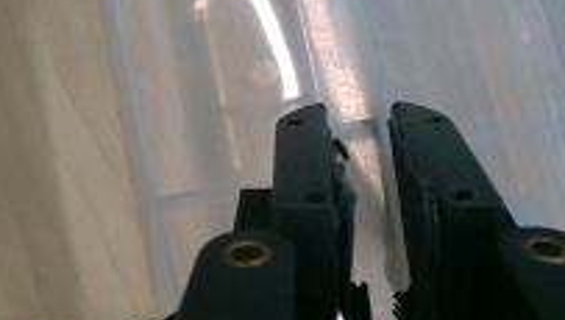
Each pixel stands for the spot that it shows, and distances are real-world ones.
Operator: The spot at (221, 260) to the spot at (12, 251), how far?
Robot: approx. 20.5 cm
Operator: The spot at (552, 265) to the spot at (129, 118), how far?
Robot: approx. 23.1 cm
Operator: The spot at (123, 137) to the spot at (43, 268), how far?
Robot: approx. 6.3 cm
